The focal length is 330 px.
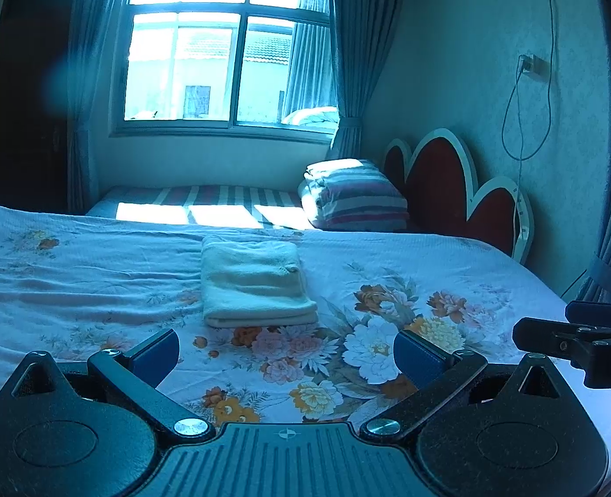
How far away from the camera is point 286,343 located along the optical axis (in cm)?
47.2

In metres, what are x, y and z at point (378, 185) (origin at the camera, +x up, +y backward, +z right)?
(0.336, -1.717, 0.391)

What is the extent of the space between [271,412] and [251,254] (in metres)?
0.35

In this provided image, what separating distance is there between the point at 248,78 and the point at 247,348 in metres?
2.16

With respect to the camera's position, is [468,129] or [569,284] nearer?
[569,284]

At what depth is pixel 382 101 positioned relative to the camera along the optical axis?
2.16 meters

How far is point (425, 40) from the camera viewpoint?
1.74m

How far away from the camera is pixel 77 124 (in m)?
1.68

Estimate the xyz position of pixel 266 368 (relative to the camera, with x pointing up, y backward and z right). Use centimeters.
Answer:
(-16.1, -42.1, -5.1)

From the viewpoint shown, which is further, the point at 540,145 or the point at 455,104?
the point at 455,104

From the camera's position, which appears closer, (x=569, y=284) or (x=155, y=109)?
(x=569, y=284)

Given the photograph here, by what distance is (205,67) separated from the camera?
6.575 feet

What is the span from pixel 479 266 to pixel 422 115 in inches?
57.36

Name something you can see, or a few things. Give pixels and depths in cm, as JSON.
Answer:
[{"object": "small cream-coloured folded garment", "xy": [254, 285], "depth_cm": 56.6}, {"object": "red-and-white striped folded quilt", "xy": [355, 196], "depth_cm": 168.0}]

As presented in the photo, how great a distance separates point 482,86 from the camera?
135.2 centimetres

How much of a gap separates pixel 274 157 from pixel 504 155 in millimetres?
1511

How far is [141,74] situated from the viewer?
6.245ft

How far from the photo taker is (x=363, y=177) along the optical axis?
5.812 feet
